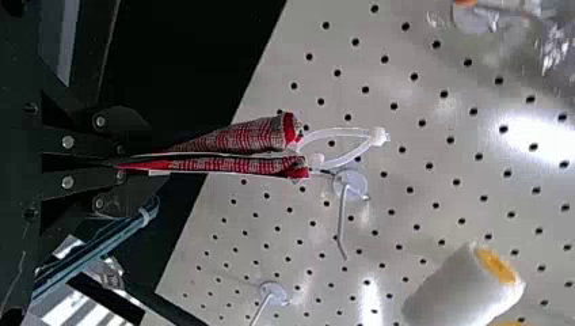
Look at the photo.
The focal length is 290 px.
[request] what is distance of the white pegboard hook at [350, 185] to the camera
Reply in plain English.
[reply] It's about 28.7 cm away.
